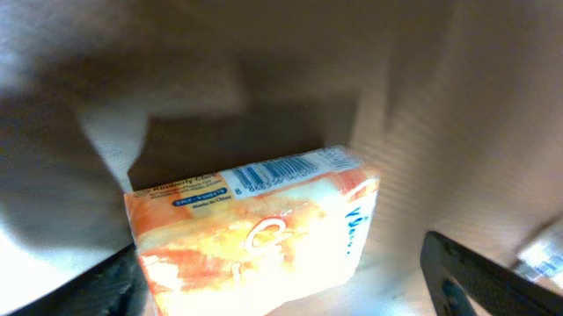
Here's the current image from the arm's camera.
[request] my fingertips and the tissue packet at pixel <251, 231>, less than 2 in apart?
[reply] Yes.
